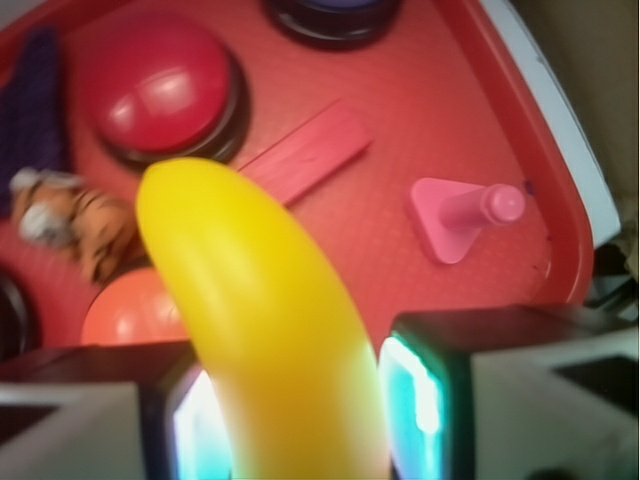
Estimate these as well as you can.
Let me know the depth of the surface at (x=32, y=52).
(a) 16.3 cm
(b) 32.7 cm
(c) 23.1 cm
a
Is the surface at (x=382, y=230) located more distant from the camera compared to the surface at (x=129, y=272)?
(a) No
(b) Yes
b
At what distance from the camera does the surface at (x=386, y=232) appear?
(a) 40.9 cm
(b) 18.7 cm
b
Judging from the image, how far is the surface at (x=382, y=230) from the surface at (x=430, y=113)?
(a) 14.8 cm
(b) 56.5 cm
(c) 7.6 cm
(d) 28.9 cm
c
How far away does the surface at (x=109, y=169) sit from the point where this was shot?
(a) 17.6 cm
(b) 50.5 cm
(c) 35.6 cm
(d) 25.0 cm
a
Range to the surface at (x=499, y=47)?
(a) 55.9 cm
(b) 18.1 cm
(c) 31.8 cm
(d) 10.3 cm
b
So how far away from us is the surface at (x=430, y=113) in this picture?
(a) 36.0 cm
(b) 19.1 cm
b
